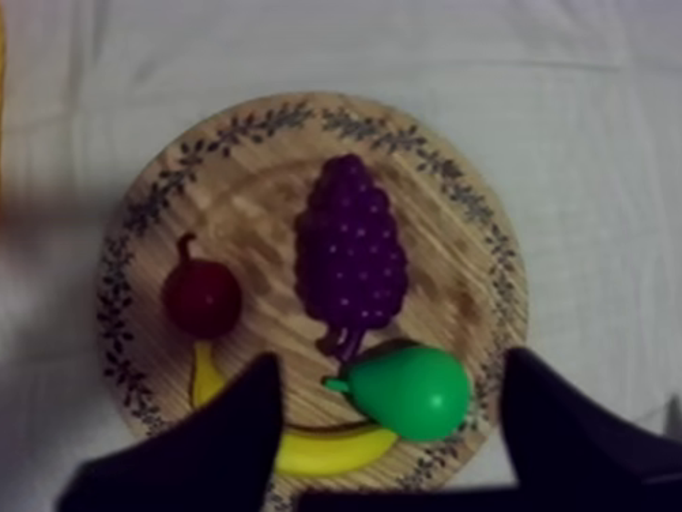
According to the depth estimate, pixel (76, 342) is 34.1 cm from the camera.
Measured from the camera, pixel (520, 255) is 40.7 cm away.
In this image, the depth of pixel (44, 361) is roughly 33.4 cm.
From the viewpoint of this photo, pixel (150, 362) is 34.4 cm away.
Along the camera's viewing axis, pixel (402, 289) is 35.2 cm out.
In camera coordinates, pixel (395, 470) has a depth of 37.6 cm.
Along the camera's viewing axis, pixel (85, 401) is 33.9 cm out.
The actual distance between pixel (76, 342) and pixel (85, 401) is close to 4.3 cm.
